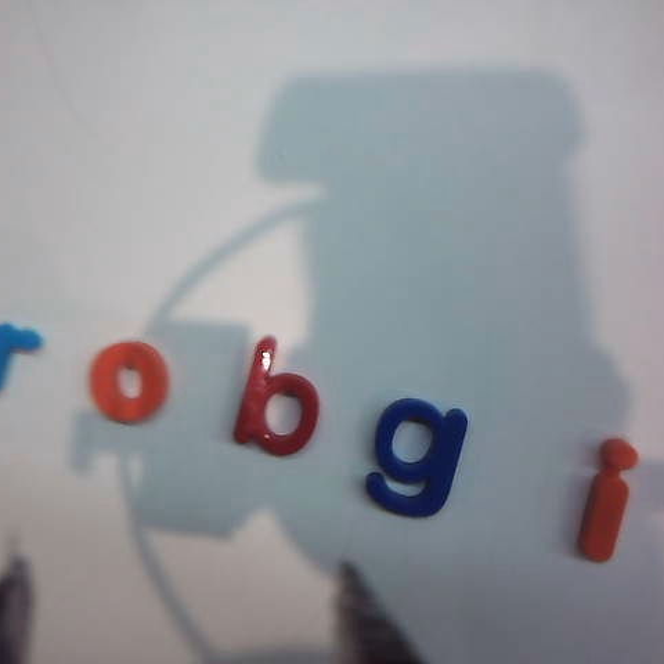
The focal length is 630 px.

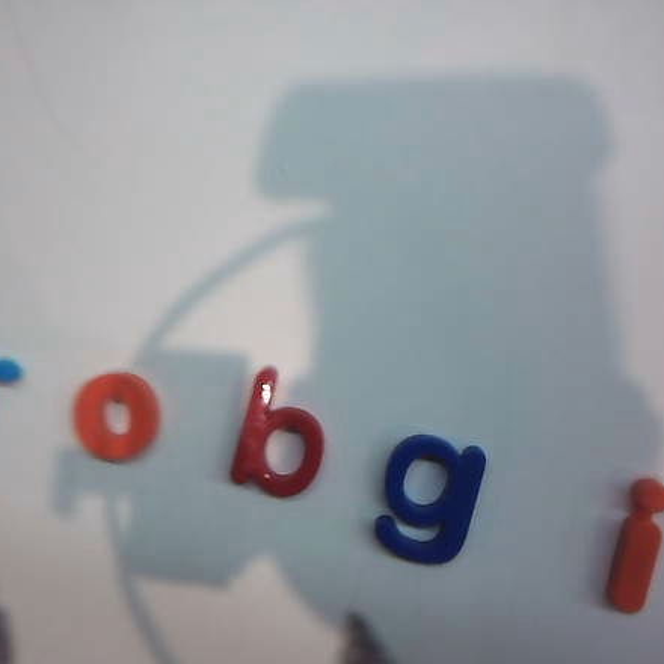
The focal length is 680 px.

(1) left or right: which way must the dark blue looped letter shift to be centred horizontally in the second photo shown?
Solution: Left
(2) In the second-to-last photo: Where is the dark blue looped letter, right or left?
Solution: Right
